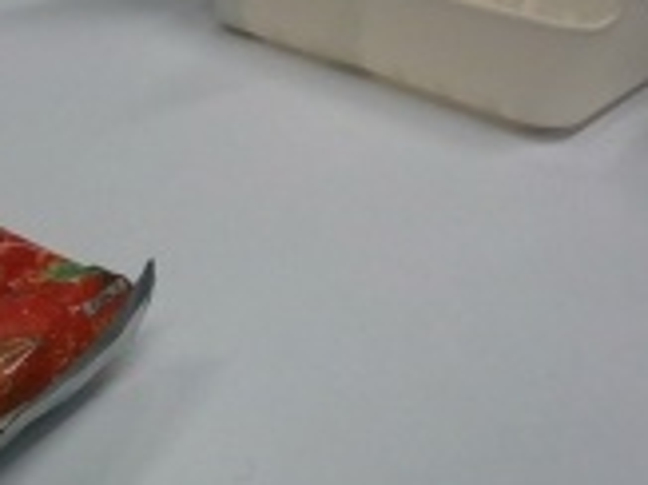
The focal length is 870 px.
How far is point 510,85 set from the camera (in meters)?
0.39

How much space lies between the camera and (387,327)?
0.27 m

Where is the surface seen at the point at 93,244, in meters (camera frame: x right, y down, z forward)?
(-0.081, 0.001, 0.294)

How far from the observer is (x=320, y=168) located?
0.36 meters

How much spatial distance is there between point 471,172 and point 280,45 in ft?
0.51

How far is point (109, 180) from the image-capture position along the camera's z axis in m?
0.33

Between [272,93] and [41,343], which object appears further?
[272,93]

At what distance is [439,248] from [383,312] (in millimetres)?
47

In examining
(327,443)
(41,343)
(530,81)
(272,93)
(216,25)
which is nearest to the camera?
(41,343)

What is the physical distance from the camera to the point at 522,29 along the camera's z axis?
0.38 m

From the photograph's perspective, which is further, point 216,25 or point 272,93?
point 216,25

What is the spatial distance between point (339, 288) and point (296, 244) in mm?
28

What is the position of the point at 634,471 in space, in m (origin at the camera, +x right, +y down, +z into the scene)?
(0.080, 0.060, 0.232)

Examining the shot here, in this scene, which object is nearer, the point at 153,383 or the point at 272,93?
the point at 153,383

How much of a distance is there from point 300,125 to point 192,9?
16.2 cm

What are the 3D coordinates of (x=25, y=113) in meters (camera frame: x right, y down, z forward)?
(-0.134, -0.058, 0.379)

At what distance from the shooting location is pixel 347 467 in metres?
0.22

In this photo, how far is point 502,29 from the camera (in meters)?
0.38

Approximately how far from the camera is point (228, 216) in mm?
321

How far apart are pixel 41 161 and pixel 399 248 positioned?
0.15 metres

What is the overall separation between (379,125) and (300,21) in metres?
0.08

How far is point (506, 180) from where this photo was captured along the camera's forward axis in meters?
0.36

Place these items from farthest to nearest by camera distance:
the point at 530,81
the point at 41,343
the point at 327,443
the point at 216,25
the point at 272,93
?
the point at 216,25, the point at 272,93, the point at 530,81, the point at 327,443, the point at 41,343
